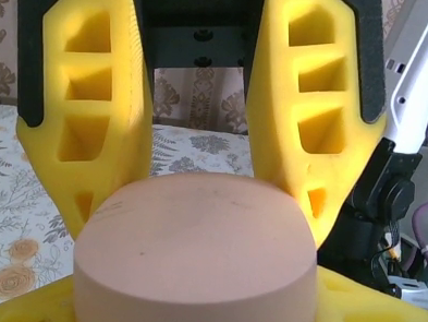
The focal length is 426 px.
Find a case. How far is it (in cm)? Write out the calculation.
Position in the image: (194, 256)
Edges: (74, 285), (316, 285)
Span in pixels = 316 - 74 = 242 px
Physical span: about 3.6 cm
Depth = focal length * physical span / span in pixels = 426 * 3.6 / 242 = 6.3 cm
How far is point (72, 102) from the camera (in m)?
0.092
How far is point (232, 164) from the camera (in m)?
0.603
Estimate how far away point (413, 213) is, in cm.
54.7
